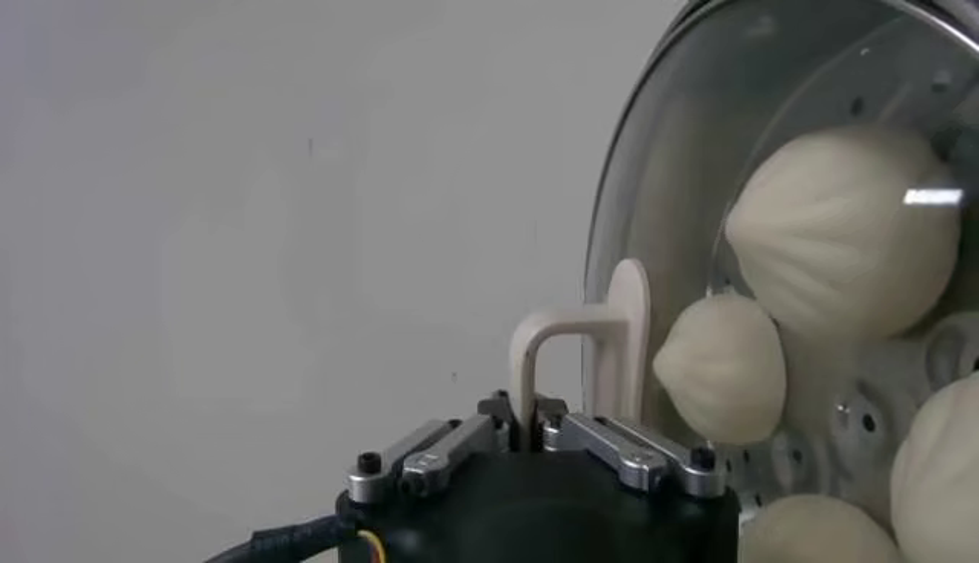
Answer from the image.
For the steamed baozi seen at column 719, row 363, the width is 5.9 cm.
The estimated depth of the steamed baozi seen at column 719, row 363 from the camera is 24.3 cm.
